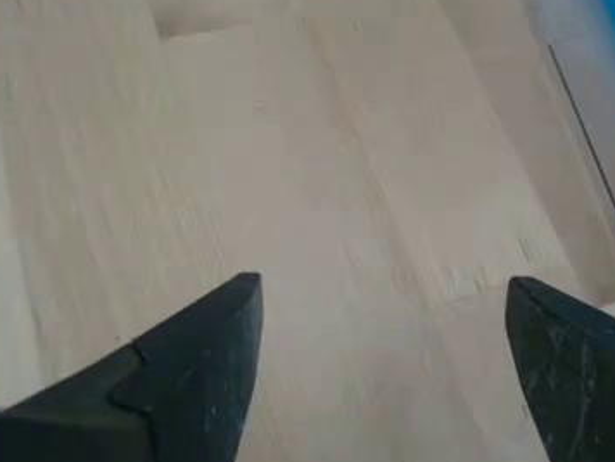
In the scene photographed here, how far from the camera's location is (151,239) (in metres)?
0.148

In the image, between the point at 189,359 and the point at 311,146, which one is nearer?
the point at 189,359

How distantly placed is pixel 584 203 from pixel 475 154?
0.037 meters

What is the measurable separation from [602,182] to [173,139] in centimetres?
13.3

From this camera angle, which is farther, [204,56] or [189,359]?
[204,56]

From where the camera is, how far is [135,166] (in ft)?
0.508

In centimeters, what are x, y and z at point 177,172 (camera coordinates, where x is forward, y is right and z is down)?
(15.6, -3.6, -1.6)

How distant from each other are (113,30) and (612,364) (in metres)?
0.159

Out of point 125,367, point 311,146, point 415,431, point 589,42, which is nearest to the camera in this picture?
point 125,367

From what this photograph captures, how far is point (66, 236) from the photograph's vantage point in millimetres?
145

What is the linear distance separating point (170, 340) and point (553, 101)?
157mm

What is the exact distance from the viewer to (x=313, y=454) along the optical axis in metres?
0.134

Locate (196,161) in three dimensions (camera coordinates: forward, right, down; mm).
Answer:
(158, -31, -19)

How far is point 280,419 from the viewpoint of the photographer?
0.136 m

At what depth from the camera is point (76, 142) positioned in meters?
0.155

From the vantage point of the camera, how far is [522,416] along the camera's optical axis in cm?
14.4

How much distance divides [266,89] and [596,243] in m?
0.110

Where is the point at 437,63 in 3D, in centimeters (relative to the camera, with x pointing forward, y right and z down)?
(18.1, 4.3, -5.5)

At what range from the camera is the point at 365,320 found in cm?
14.8

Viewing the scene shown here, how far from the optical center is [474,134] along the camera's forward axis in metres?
0.173

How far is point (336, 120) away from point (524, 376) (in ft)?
0.321

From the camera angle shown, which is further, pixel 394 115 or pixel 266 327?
pixel 394 115

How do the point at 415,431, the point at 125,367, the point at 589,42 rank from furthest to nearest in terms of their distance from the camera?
the point at 589,42
the point at 415,431
the point at 125,367
